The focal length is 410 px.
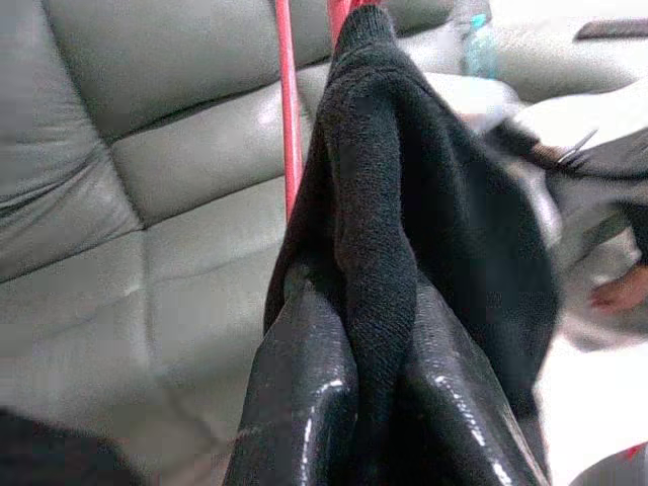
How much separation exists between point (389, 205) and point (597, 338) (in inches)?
47.51

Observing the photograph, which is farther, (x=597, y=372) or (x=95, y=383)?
(x=597, y=372)

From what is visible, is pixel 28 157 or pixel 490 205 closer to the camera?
pixel 490 205

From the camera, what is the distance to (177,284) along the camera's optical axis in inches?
31.23

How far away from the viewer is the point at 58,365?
2.192 ft

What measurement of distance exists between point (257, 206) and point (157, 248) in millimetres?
240

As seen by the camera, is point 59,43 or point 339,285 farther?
point 59,43

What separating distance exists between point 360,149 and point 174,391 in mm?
709

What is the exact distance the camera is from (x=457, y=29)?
3.991 ft

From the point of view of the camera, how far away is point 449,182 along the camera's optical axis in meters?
0.080

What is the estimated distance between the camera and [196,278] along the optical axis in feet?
2.604

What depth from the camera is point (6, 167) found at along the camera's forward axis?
2.837ft

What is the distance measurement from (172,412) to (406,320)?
742mm

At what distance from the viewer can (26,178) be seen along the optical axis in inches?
34.85

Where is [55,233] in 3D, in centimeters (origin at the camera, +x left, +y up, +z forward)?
(61.2, 2.3, 91.1)

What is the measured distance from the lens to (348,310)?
0.062 m

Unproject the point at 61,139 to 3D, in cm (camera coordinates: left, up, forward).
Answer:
(60.2, 23.6, 91.6)
